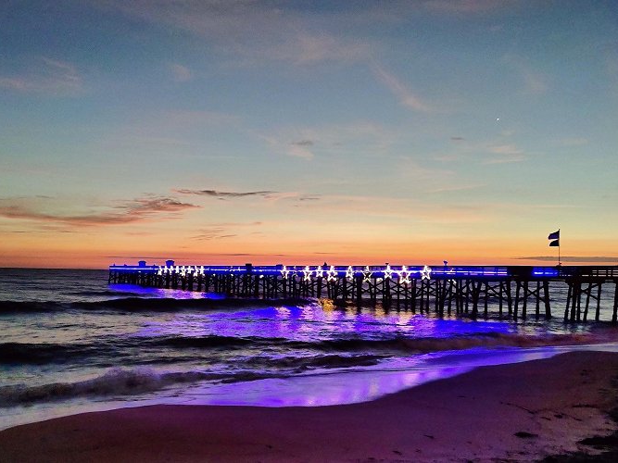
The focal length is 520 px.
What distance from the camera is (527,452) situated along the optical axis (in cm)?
727

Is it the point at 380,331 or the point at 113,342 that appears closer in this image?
the point at 113,342

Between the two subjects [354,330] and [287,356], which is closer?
[287,356]

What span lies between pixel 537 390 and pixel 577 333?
58.5ft

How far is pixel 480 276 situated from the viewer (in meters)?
39.2

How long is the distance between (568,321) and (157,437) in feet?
106

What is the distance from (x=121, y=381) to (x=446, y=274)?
31.4 metres

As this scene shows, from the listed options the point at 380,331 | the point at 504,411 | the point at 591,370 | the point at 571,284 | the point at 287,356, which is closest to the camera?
the point at 504,411

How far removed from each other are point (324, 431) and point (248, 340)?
57.0ft

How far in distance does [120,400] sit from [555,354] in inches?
561

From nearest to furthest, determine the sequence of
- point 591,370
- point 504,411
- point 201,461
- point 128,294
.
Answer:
point 201,461
point 504,411
point 591,370
point 128,294

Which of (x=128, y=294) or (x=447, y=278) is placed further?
(x=128, y=294)

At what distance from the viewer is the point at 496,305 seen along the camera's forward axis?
63.5m

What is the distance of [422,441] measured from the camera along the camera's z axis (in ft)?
26.7

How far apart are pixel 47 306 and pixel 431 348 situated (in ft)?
121

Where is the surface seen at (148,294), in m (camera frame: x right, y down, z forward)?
(-22.02, 8.61, 71.46)

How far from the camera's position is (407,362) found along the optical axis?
18.3 meters

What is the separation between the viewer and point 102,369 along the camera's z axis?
57.2 ft

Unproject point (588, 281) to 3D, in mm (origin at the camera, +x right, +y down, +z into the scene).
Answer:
(17637, 3194, 32922)

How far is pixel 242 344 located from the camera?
80.2 ft

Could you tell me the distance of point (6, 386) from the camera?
14251mm

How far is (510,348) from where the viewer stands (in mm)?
21943

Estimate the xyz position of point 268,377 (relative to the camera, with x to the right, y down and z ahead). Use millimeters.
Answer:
(-1203, 4309, 15360)
